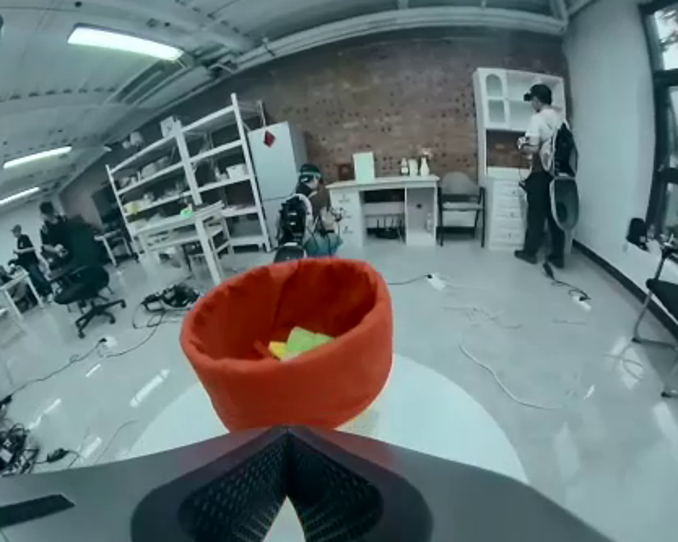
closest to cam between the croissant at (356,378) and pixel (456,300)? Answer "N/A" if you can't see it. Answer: N/A
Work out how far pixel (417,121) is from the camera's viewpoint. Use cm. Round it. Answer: Approx. 267 centimetres.
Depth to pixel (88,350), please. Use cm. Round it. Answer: Approx. 134 centimetres.
